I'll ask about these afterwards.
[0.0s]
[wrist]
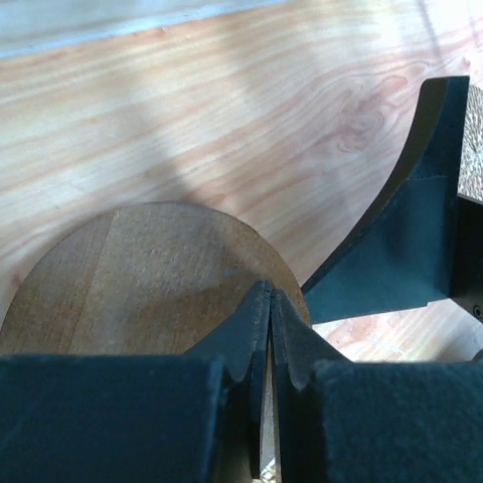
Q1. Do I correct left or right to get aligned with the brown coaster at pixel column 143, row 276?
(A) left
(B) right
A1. (A)

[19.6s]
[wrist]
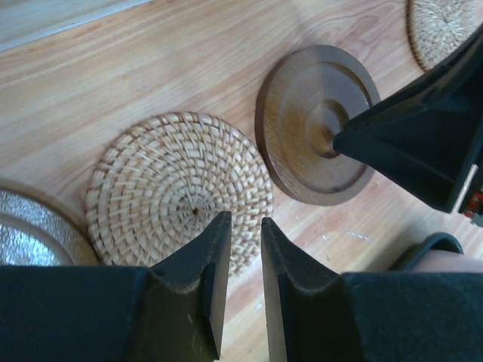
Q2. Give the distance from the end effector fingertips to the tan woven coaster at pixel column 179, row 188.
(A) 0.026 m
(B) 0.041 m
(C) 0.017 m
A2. (B)

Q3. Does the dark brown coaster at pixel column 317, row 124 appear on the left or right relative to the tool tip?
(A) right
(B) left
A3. (A)

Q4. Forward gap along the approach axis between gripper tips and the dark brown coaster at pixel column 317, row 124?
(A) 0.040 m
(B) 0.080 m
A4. (B)

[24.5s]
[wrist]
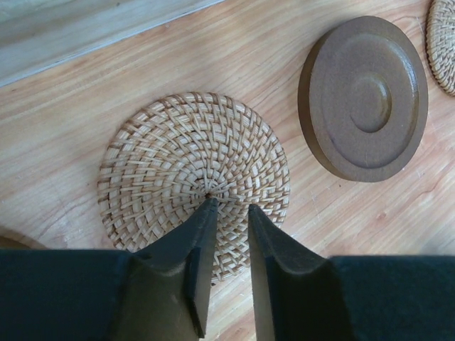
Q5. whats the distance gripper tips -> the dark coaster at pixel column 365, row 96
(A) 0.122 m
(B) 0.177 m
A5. (A)

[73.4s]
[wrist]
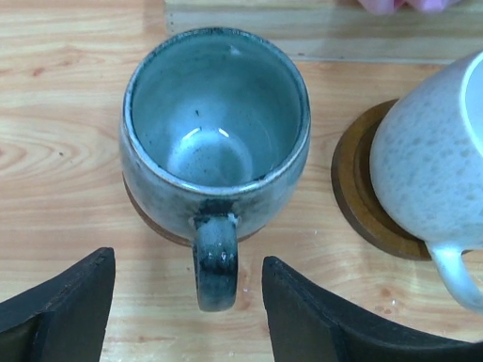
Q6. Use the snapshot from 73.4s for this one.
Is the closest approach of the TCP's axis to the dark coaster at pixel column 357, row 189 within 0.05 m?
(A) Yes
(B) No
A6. (B)

